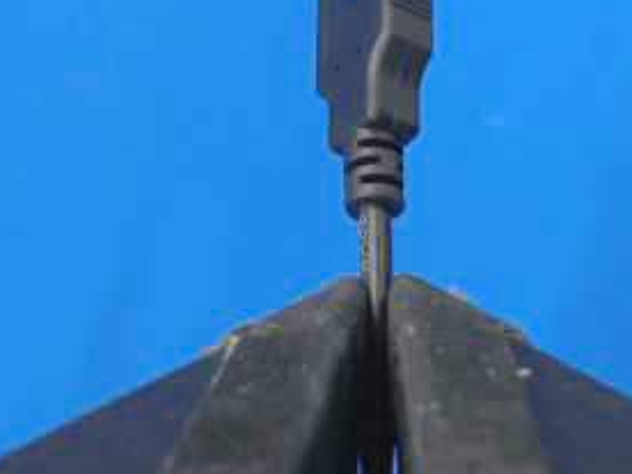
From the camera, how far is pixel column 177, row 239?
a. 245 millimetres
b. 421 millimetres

a

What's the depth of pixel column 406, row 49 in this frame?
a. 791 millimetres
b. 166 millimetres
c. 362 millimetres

b

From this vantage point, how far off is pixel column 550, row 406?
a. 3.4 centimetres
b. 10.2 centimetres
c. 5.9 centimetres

b

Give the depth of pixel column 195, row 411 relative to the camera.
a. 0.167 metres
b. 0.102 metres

b

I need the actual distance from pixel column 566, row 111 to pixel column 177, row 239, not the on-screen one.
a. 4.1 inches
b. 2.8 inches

b

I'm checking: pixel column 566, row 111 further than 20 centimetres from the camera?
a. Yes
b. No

a

